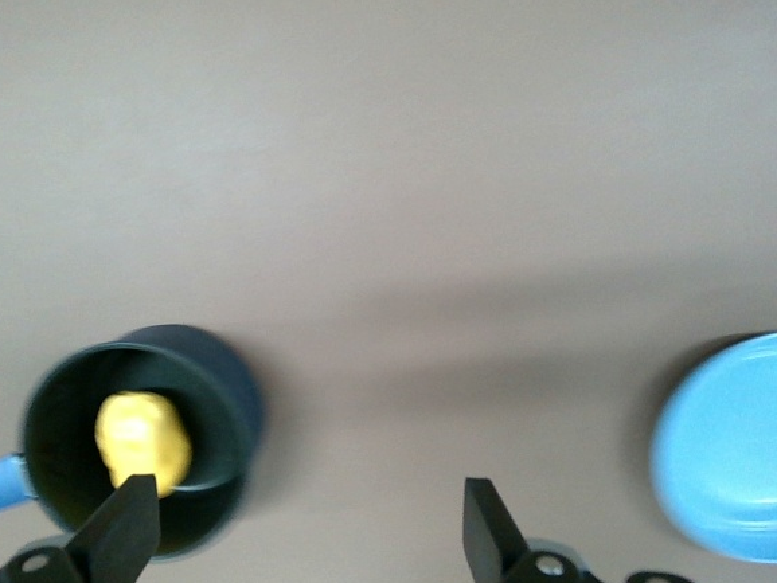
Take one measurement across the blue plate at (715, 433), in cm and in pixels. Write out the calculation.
True size ≈ 16.7 cm
Edges: (713, 356), (713, 550)
Size in the image = 550 - 356 = 194 px
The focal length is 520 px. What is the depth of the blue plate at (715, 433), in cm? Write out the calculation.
Distance = focal length * true size / size in the image = 520 * 16.7 / 194 = 44.8 cm
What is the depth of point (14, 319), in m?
0.454
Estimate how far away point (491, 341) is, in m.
0.436
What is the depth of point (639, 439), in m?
0.442
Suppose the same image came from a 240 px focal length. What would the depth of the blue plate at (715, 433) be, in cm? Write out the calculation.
Distance = focal length * true size / size in the image = 240 * 16.7 / 194 = 20.7 cm
